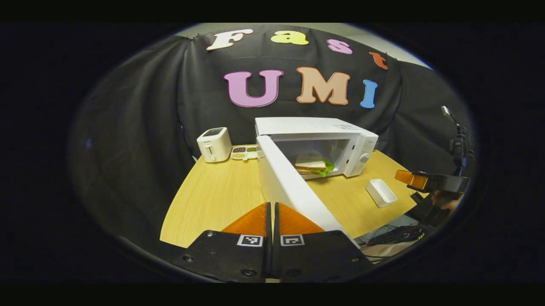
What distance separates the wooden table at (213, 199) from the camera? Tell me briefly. Looks like 39.3 cm.
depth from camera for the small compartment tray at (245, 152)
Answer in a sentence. The small compartment tray at (245, 152) sits about 69.8 cm away.
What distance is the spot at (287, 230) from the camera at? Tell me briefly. Depth: 9.0 cm.
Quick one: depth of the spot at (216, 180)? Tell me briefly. Depth: 48.6 cm.
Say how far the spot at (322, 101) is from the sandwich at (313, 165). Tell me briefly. 47.7 cm
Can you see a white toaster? yes
